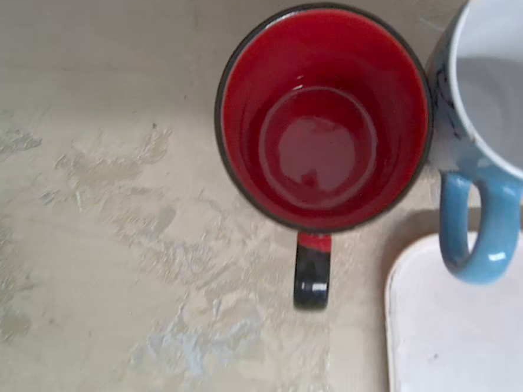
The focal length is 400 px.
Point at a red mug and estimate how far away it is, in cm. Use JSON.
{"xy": [322, 107], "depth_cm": 23.5}
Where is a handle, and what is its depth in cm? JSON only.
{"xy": [479, 266], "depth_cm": 14.8}
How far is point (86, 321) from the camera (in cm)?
23.9
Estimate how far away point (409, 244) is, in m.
0.229
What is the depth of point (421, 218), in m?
0.228
